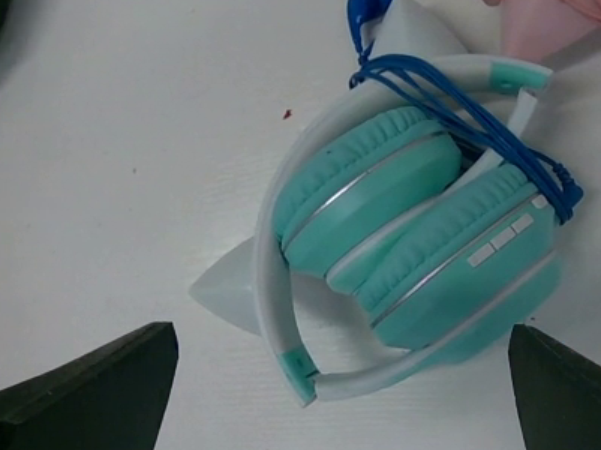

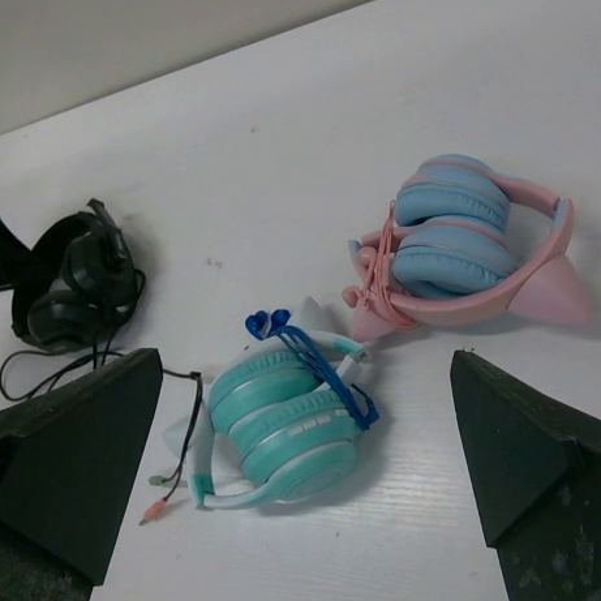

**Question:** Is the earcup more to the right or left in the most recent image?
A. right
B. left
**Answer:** B.

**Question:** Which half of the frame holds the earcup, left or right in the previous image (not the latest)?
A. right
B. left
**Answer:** A.

